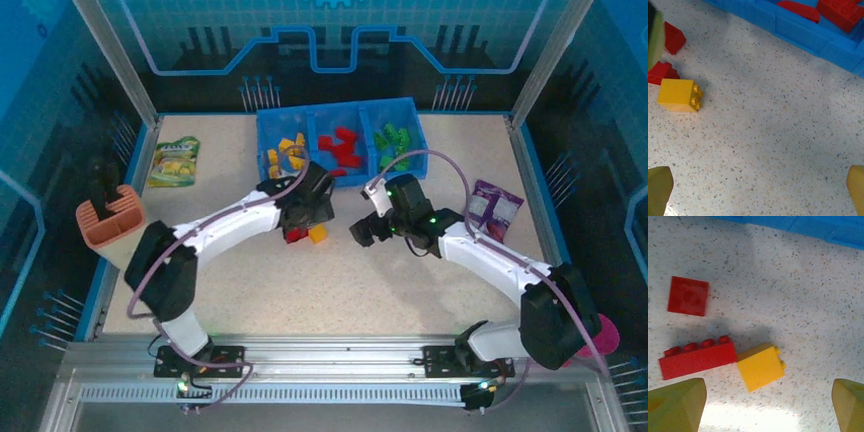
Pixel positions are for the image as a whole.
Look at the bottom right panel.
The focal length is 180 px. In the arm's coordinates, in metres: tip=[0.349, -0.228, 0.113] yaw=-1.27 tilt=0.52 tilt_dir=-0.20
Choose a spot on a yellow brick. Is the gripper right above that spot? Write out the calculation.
Yellow brick: pixel (760, 367)
Where the gripper would land: (749, 359)
Gap right in the image ~ 0.010 m
Gap up in the image ~ -0.007 m
Image right, in the arm's axes = (cos(yaw), sin(yaw)) = (cos(-1.27), sin(-1.27)) = (0.296, -0.955)
Image up, in the arm's axes = (-sin(yaw), cos(yaw)) = (0.955, 0.296)
Move = gap right * image right + gap up * image up = 0.010 * (0.296, -0.955) + (-0.007) * (0.955, 0.296) = (-0.004, -0.012) m
Target = tip + move = (0.349, -0.228) + (-0.004, -0.012) = (0.345, -0.240) m
Distance to move = sqrt((-0.004)**2 + (-0.012)**2) = 0.013 m
Lined up (within 0.02 m)? 0.013 < 0.02, so yes
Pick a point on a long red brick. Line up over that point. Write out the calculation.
Long red brick: pixel (697, 357)
Where the gripper would land: (749, 359)
Gap right in the image ~ -0.045 m
Gap up in the image ~ 0.003 m
Image right, in the arm's axes = (cos(yaw), sin(yaw)) = (cos(-1.27), sin(-1.27)) = (0.296, -0.955)
Image up, in the arm's axes = (-sin(yaw), cos(yaw)) = (0.955, 0.296)
Move = gap right * image right + gap up * image up = -0.045 * (0.296, -0.955) + 0.003 * (0.955, 0.296) = (-0.010, 0.044) m
Target = tip + move = (0.349, -0.228) + (-0.010, 0.044) = (0.339, -0.184) m
Distance to move = sqrt((-0.010)**2 + 0.044**2) = 0.045 m
Lined up before the move (within 0.02 m)? 0.045 >= 0.02, so no
